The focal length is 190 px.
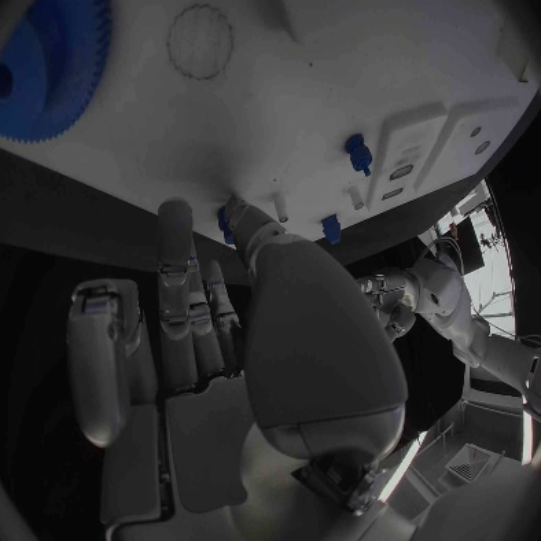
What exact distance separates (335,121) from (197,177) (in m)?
0.084

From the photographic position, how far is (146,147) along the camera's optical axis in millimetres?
66

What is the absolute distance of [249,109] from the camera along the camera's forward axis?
0.232 ft

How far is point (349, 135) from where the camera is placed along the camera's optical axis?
9.9 cm

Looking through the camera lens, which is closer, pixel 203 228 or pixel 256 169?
pixel 256 169

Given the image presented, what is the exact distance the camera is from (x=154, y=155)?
72mm

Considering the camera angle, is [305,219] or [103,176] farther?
[305,219]

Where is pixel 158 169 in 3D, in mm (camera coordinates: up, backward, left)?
(43, -80, 58)

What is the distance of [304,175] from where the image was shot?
12.7 cm

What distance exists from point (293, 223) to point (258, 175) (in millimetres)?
88

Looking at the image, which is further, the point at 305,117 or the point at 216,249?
the point at 216,249

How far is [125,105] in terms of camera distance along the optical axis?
0.150 ft

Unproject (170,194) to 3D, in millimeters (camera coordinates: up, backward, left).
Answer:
(38, -100, 61)

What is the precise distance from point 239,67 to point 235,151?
0.040 meters

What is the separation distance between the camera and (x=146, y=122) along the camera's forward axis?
0.185 feet

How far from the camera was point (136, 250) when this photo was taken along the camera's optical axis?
0.469ft

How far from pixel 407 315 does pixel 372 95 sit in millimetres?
267

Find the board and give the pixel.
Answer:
(346, 61)
